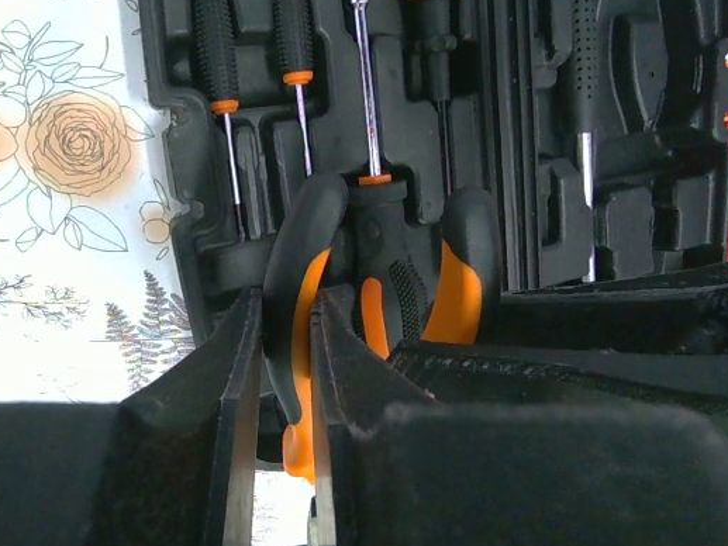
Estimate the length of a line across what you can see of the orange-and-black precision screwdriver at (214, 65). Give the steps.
Actual size ≈ 1.3 cm
Edges: (198, 67), (236, 63)
Size in pixels = sqrt((236 - 198)^2 + (67 - 63)^2) = 38 px
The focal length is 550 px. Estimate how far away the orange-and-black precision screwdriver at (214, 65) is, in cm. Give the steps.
Depth = focal length * actual size / size in pixels = 550 * 1.3 / 38 = 18.8 cm
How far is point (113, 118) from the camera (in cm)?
20.7
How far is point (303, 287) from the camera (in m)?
0.128
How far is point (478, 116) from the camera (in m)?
0.236
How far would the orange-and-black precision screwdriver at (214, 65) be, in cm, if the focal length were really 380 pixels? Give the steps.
Depth = focal length * actual size / size in pixels = 380 * 1.3 / 38 = 13.0 cm
